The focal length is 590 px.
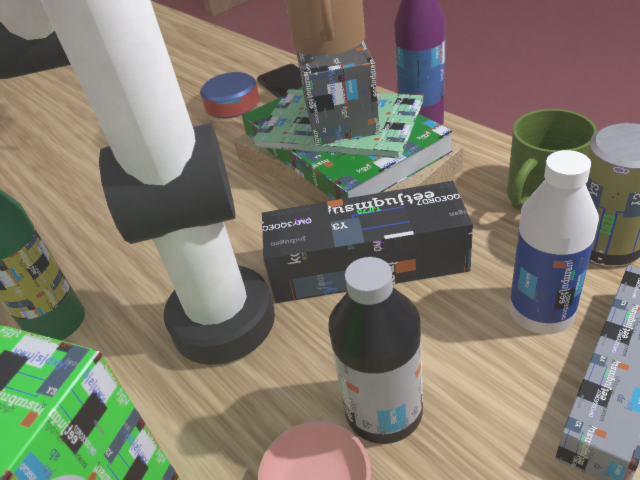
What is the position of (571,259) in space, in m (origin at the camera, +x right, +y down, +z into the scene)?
(0.194, 0.015, 0.453)

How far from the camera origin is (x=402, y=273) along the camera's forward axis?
1.879 ft

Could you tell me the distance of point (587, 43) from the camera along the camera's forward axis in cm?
221.2

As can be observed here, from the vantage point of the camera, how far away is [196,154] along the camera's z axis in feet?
1.39

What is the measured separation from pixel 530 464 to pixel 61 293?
442 mm

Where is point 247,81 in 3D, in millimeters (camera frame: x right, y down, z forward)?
(-108, -236, 874)

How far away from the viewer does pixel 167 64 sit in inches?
14.97

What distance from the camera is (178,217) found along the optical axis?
43.6cm

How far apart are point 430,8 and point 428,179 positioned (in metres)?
0.20

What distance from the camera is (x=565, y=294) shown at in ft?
1.58

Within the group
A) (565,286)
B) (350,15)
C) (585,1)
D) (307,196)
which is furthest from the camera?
(585,1)

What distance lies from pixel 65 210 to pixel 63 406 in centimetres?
53.4

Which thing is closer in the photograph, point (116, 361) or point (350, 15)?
point (116, 361)

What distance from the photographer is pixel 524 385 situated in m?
0.48

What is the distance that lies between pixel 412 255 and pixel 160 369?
0.847ft

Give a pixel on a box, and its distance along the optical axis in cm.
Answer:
[340,95], 62.0 cm

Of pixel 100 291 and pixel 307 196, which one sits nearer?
pixel 100 291

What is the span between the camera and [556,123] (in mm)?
633
